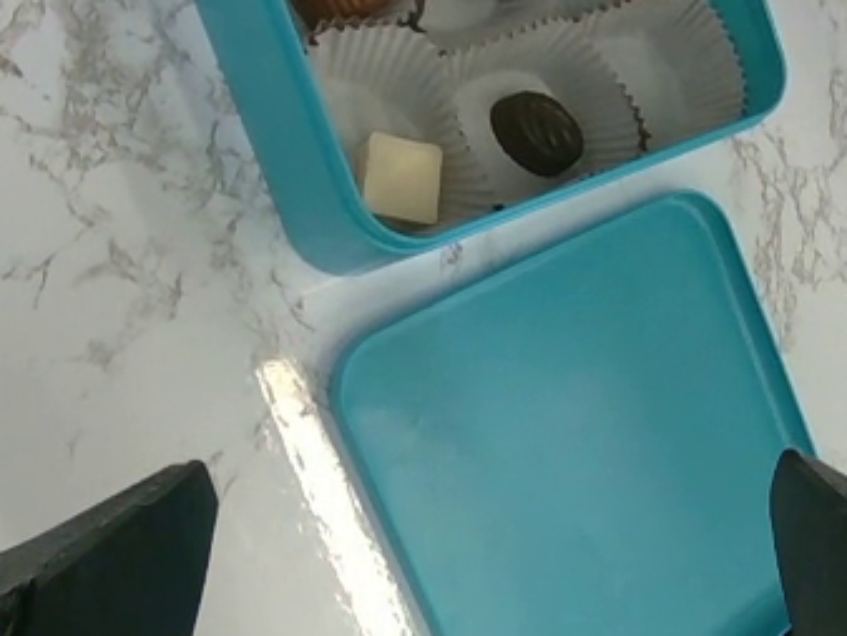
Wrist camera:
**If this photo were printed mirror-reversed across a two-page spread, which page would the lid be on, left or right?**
Left

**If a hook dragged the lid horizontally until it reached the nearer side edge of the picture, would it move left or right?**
Right

